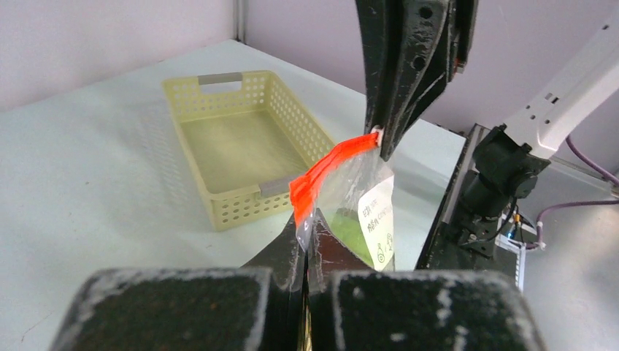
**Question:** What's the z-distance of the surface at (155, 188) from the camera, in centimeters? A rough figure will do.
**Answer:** 47

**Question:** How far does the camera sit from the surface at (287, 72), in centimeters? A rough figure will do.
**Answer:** 81

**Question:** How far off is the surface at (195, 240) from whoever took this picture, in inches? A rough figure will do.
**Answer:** 16

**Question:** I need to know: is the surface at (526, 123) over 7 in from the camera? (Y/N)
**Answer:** Y

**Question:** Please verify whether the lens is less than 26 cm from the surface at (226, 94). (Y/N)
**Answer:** N

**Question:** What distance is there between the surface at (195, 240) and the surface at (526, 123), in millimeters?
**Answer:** 462

